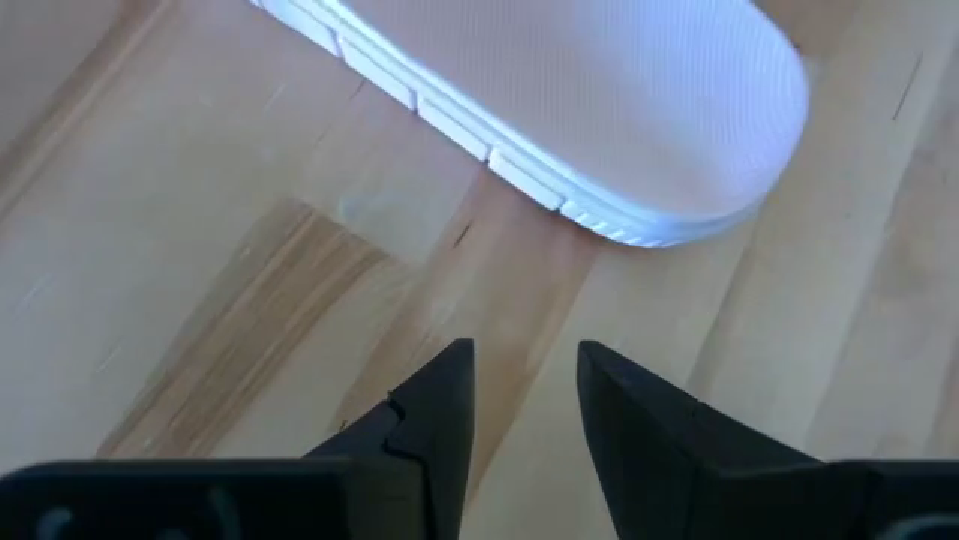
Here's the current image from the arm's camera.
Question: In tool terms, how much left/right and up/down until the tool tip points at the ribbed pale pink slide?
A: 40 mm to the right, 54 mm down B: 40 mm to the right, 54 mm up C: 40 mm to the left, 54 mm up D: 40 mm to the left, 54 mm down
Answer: B: 40 mm to the right, 54 mm up

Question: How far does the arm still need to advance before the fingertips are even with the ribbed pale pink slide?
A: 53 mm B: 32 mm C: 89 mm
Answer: C: 89 mm

